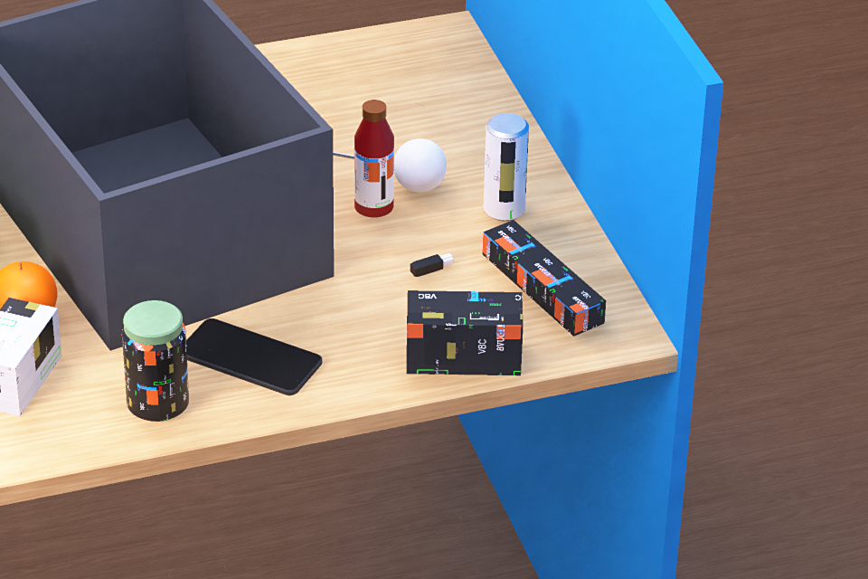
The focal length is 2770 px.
- how far away is the ball seen at column 419, row 165 from the camera in this shot
No need to be exact. Write numbers in words.
- Eleven feet
- Estimate how far the ball seen at column 419, row 165 lies from the box seen at column 464, row 333 in the physical scene. No need to be exact. Write numbers in words.
- One foot
- Compute the depth of the point at column 198, row 438 in camera coordinates. No need to be exact. Write numbers in words.
- Ten feet
- Which has more distance from the camera: the bottle seen at column 373, row 162 or the point at column 861, row 462?
- The point at column 861, row 462
